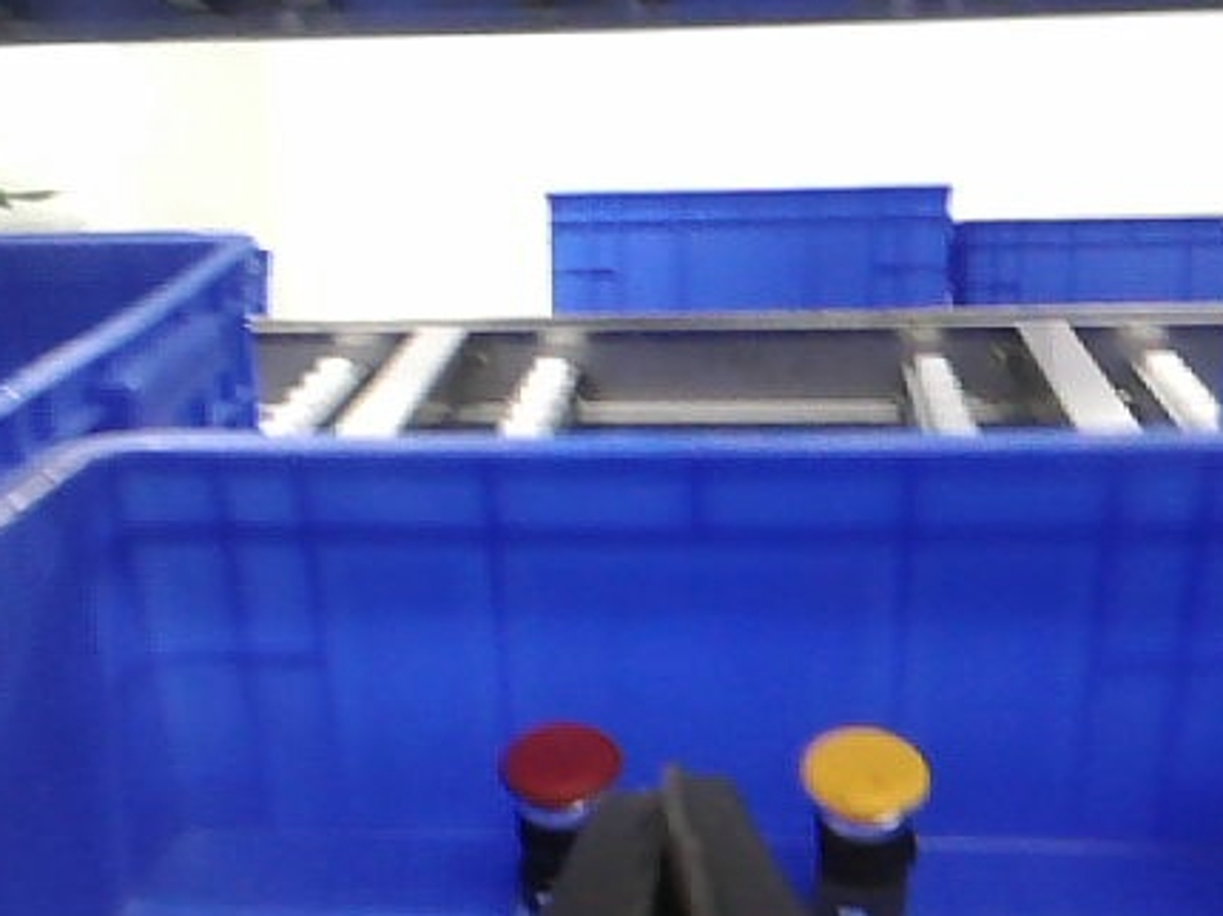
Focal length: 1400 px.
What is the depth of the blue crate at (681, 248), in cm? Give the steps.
Actual size ≈ 42.8 cm
Edges: (553, 253), (949, 247)
Apparent size = √((949 − 553)² + (253 − 247)²) = 396 px
Depth = focal length × actual size / apparent size = 1400 × 42.8 / 396 = 151.3 cm
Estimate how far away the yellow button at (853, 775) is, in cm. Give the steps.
Actual size ≈ 3.8 cm
Edges: (803, 775), (928, 775)
Apparent size = 928 − 803 = 125 px
Depth = focal length × actual size / apparent size = 1400 × 3.8 / 125 = 42.6 cm
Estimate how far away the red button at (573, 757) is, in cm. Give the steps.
Actual size ≈ 3.7 cm
Edges: (510, 789), (610, 739)
Apparent size = √((610 − 510)² + (789 − 739)²) = 112 px
Depth = focal length × actual size / apparent size = 1400 × 3.7 / 112 = 46.2 cm
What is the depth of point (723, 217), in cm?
151.2
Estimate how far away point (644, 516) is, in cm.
46.5
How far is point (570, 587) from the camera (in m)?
0.478
